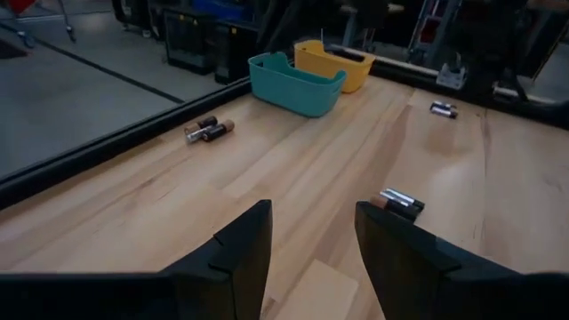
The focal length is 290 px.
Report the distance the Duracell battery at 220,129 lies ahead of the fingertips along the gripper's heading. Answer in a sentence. The gripper's remaining advance to be level with the Duracell battery at 220,129 is 28.0 centimeters.
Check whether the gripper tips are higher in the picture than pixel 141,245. Yes.
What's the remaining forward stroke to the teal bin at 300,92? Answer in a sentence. Measured along the approach axis, the fingertips are short of the teal bin by 35.9 centimeters.
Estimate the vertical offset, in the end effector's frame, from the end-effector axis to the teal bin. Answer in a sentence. According to the wrist camera, the teal bin sits relative to the claw's center line at 0.7 centimeters up.
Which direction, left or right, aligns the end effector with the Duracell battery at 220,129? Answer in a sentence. For alignment with the Duracell battery at 220,129, the direction of travel is left.
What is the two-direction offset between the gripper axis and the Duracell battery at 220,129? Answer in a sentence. In the tool frame, pointing the fingers straight at the Duracell battery at 220,129 calls for a shift of 10.0 centimeters left and 3.4 centimeters down.
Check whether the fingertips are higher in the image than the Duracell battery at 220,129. No.
